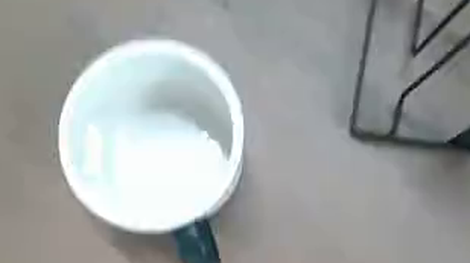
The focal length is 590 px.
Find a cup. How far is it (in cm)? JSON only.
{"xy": [151, 122], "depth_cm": 38.1}
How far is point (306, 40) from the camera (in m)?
0.371
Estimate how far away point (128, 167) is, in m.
0.382
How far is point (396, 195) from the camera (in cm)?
35.6
